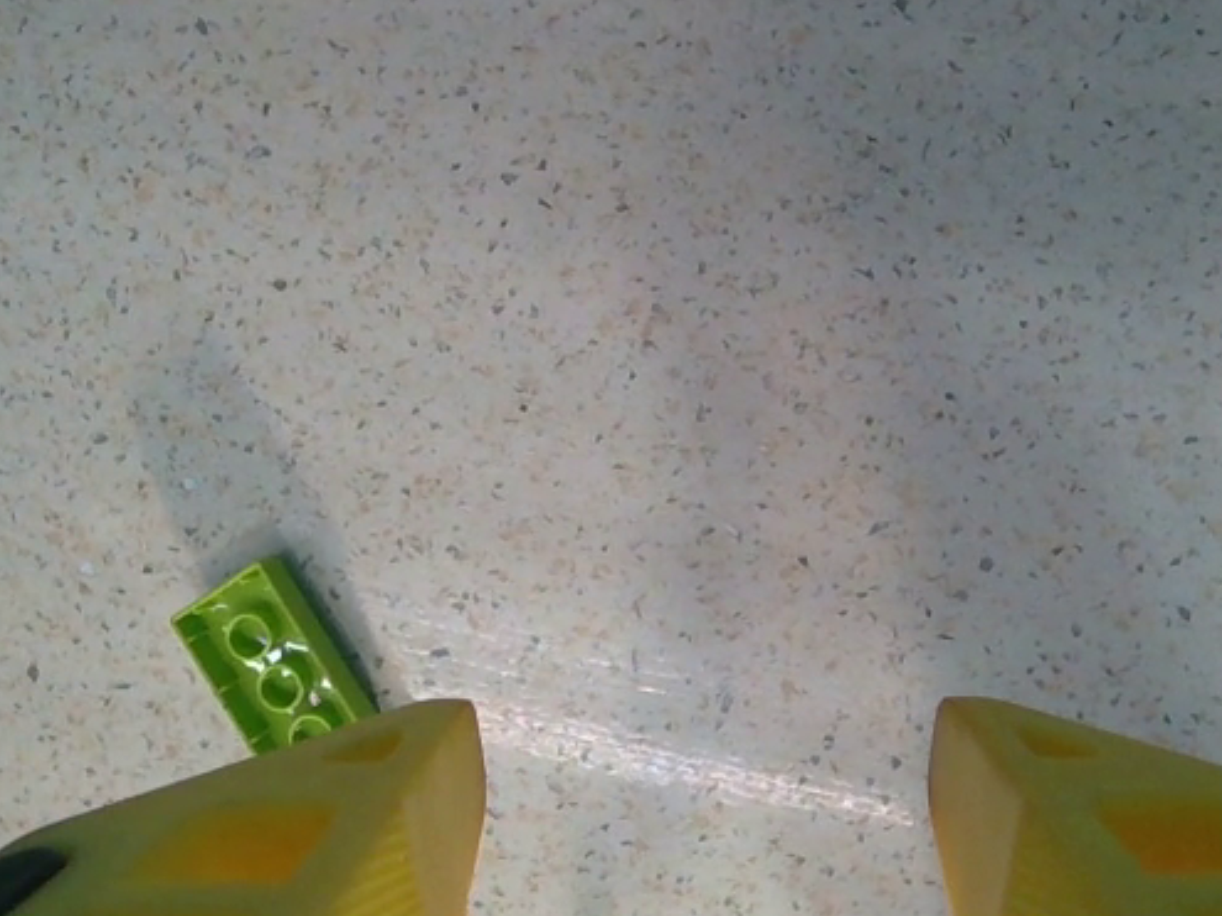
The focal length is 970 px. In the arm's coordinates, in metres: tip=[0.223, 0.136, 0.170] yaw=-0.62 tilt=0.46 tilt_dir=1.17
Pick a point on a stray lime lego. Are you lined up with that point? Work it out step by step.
Stray lime lego: at (272, 657)
Where the gripper would land: (766, 516)
Error right in the image: about -0.134 m
Error up in the image: about -0.039 m
Image right, in the arm's axes = (cos(yaw), sin(yaw)) = (cos(-0.62), sin(-0.62)) = (0.814, -0.581)
Image up, in the arm's axes = (-sin(yaw), cos(yaw)) = (0.581, 0.814)
Move = error right * image right + error up * image up = -0.134 * (0.814, -0.581) + (-0.039) * (0.581, 0.814) = (-0.132, 0.046) m
Target = tip + move = (0.223, 0.136) + (-0.132, 0.046) = (0.091, 0.182) m
Distance to move = sqrt((-0.132)^2 + 0.046^2) = 0.140 m
Lined up (within 0.02 m)? 0.140 >= 0.02, so no
